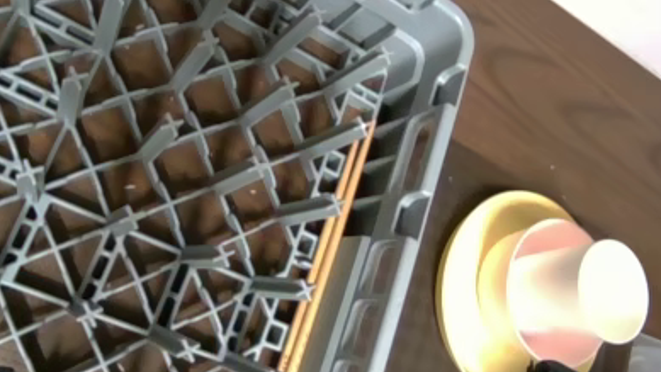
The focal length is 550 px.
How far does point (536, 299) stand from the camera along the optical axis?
0.447m

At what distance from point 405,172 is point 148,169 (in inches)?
6.79

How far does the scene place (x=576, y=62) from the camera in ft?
1.967

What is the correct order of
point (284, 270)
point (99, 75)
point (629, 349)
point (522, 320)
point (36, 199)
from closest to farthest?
1. point (36, 199)
2. point (99, 75)
3. point (284, 270)
4. point (522, 320)
5. point (629, 349)

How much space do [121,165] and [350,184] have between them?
0.541 ft

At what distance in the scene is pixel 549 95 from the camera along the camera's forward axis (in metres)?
0.572

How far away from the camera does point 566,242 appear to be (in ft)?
1.525

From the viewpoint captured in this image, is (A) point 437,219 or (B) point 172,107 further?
(A) point 437,219

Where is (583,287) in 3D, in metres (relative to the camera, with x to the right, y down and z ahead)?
(0.182, 0.074, 0.420)

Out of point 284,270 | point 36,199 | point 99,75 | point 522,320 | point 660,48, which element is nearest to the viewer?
point 36,199

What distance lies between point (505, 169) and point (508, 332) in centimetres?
15.3

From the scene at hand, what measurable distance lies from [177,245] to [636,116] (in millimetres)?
520

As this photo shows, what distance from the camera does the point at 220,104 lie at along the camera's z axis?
1.284ft

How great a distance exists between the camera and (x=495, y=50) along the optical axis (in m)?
0.546

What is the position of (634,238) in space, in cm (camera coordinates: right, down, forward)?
(31.0, 5.5, 60.2)

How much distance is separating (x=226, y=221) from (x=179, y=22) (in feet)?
0.476

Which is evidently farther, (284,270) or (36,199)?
(284,270)

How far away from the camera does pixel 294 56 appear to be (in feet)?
1.382

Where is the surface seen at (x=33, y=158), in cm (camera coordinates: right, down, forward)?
(-18.6, -1.7, 32.6)

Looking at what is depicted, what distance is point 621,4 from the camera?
58.5 cm

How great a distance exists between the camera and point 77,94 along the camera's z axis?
1.037ft

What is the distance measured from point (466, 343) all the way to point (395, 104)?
0.667 feet

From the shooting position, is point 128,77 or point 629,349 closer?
point 128,77
